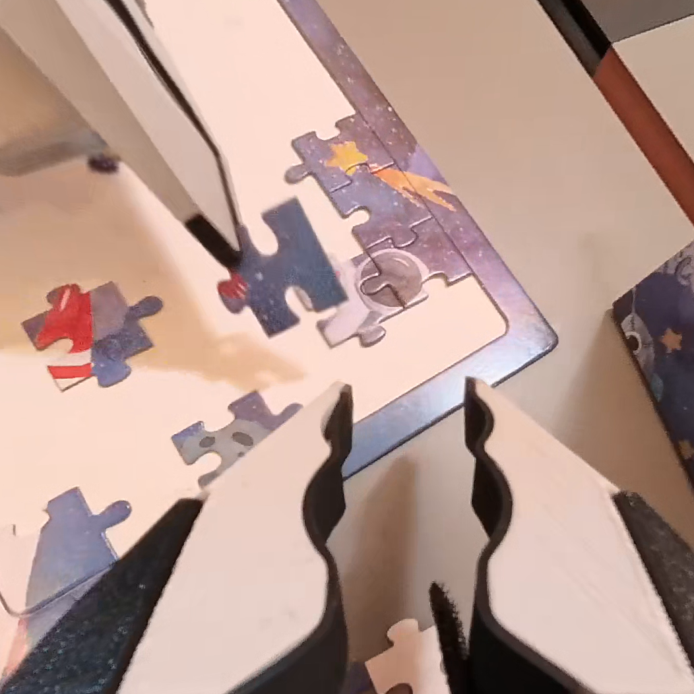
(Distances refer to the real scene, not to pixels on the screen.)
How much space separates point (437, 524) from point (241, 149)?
0.528 feet

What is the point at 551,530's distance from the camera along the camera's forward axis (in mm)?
78

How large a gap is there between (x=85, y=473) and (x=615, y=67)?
0.284 m

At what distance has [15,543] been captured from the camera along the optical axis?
16.7cm

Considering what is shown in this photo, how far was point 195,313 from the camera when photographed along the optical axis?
0.201m

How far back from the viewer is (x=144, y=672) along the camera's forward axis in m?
0.063

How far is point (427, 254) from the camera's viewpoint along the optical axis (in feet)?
0.700

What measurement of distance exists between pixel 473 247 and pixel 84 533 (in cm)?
17.0

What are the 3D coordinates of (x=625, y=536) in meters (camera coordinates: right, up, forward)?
(0.045, -0.030, 0.075)

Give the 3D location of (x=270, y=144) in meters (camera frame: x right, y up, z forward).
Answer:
(-0.026, 0.075, 0.230)

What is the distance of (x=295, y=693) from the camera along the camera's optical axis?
0.064m

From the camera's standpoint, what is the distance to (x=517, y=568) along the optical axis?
71 mm

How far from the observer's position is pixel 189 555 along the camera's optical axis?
3.20 inches

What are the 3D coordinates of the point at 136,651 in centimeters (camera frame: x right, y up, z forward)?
(-2.6, -3.9, 6.6)

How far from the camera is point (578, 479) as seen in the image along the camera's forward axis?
3.51 inches
